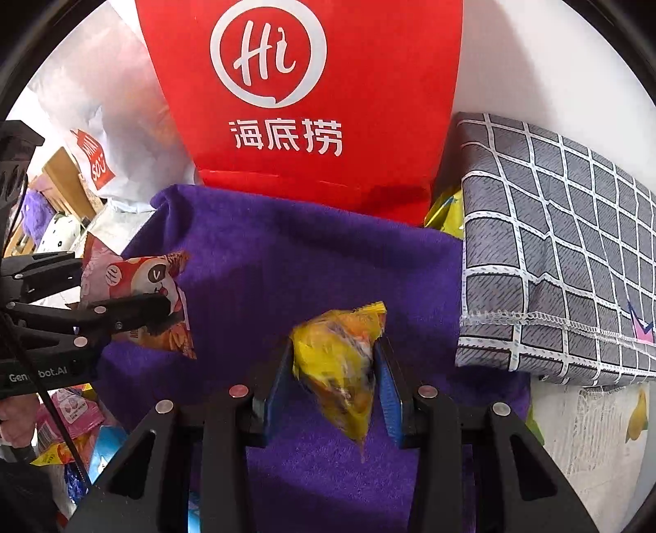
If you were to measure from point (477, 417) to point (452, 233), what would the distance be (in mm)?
143

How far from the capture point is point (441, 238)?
16.6 centimetres

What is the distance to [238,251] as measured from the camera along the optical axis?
0.210 meters

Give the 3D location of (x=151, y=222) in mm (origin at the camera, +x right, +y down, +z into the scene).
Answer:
(-184, -57, 203)

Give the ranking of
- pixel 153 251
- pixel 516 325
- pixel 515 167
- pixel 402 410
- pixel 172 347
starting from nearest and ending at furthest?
pixel 402 410, pixel 516 325, pixel 172 347, pixel 515 167, pixel 153 251

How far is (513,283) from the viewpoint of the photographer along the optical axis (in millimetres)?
116

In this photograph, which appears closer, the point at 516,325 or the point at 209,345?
the point at 516,325

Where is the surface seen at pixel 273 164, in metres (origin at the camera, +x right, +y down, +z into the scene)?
(-0.048, -0.091, 0.184)

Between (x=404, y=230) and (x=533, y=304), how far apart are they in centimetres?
10.2

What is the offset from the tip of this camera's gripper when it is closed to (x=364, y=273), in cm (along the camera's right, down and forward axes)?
(2.2, -4.1, 5.8)

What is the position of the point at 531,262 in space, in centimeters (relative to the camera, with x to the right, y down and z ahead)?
(12.2, -1.0, 12.1)

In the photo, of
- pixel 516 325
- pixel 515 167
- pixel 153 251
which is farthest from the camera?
pixel 153 251

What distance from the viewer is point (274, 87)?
12.3 centimetres

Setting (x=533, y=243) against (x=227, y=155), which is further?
(x=227, y=155)

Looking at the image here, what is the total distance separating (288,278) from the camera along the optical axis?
0.192m

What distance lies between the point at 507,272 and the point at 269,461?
179mm

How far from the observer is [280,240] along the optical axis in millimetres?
208

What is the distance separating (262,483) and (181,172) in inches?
11.91

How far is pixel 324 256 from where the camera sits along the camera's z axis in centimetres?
19.9

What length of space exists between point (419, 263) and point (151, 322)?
185 millimetres

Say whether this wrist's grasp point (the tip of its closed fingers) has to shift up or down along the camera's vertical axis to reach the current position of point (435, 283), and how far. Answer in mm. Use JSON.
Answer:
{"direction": "up", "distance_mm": 34}

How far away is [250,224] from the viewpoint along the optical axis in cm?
21.3

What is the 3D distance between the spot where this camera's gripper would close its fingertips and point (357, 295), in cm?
5.8

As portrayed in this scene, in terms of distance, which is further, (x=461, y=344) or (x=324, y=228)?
(x=324, y=228)

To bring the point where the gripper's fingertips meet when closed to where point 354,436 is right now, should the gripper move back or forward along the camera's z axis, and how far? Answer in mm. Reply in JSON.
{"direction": "back", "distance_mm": 35}

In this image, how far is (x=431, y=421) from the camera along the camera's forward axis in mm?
60

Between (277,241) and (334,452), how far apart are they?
16.5cm
